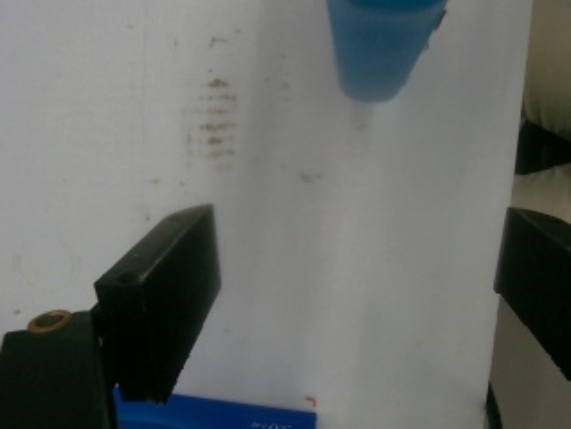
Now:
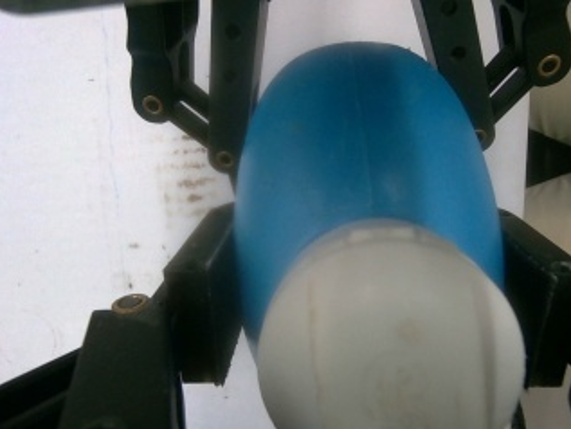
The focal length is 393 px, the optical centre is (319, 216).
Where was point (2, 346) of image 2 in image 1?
[24, 269]
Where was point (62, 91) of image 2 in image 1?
[102, 34]
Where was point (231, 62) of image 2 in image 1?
moved
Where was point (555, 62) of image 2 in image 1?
moved
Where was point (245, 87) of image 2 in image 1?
moved
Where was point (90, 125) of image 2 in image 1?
[126, 67]
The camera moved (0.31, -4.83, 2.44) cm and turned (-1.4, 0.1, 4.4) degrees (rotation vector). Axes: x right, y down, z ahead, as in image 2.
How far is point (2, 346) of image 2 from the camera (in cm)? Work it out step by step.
Same point in image 1: (24, 269)
Lens distortion: small
Without the rotation = (24, 269) rotated by (1.4, -0.1, -4.4) degrees = (29, 282)
Parallax in y = 282 - 346 = -64 px
Pixels from centre = 282 - 216 = 66 px
Depth = (focal length · move down - pixels from centre · move ahead) / parallax = (393 · (-4.83) - 66 · 2.44) / (-64) = (-1898.19 - 161.04) / (-64) = -2059.23 / (-64) = 32.2 cm
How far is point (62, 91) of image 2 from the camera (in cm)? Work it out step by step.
Same point in image 1: (102, 34)
Lens distortion: small
Without the rotation = (102, 34) rotated by (1.4, -0.1, -4.4) degrees = (85, 40)
Parallax in y = 40 - 91 = -51 px
Pixels from centre = 40 - 216 = -176 px
Depth = (focal length · move down - pixels from centre · move ahead) / parallax = (393 · (-4.83) - (-176) · 2.44) / (-51) = (-1898.19 - (-429.44)) / (-51) = -1468.75 / (-51) = 28.8 cm
